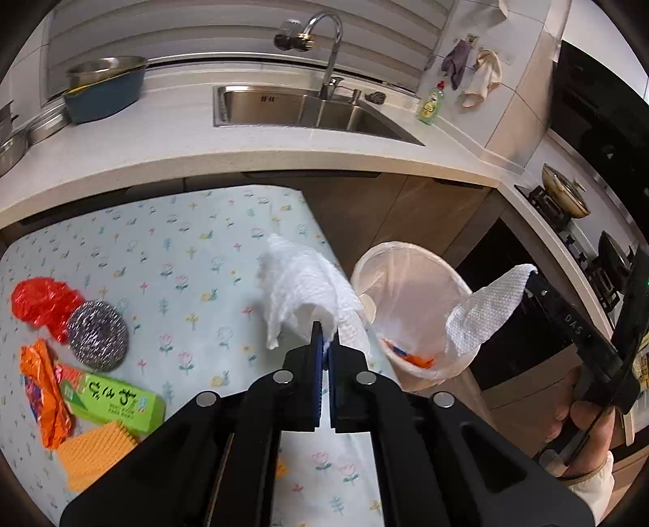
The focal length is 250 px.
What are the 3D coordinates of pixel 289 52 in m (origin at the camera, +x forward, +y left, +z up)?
(0.675, 0.135, 0.783)

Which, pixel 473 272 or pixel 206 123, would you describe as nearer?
pixel 206 123

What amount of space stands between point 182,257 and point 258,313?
0.126m

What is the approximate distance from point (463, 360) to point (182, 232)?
17.45 inches

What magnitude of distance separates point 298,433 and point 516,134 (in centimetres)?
129.3

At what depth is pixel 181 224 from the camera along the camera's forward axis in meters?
0.314

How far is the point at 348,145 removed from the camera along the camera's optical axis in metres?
0.463

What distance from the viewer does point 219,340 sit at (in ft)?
0.762

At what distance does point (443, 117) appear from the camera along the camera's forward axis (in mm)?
903

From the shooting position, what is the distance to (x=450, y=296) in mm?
440

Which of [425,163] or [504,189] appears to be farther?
[504,189]

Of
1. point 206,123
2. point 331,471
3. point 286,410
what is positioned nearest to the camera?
point 286,410

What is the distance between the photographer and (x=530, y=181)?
3.302ft

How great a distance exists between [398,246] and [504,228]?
0.673 meters

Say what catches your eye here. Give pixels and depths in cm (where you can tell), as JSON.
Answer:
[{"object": "flowered tablecloth", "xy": [191, 260], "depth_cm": 28.3}, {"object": "white paper towel", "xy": [302, 294]}]

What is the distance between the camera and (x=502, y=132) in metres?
0.729

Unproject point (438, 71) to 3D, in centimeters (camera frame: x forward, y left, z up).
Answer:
(82.4, -53.1, 90.3)

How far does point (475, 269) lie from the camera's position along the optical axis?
0.950 meters
